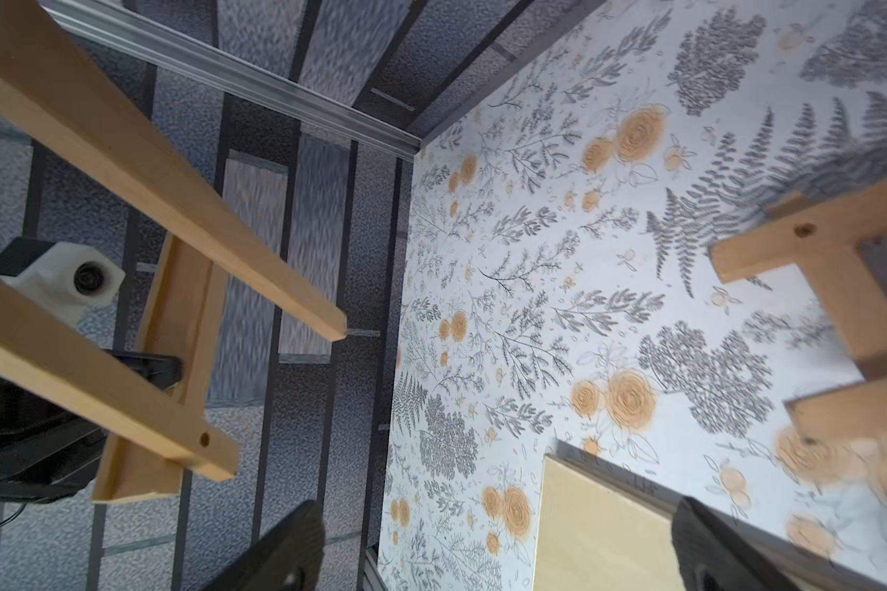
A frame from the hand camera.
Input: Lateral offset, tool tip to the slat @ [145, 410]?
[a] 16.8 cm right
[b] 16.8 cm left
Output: [b]
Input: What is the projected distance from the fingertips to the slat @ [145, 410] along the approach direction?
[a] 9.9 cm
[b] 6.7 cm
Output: [b]
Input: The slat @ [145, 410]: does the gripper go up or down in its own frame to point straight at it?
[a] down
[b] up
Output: [a]
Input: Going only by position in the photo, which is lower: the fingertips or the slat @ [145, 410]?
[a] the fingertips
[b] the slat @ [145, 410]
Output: [a]
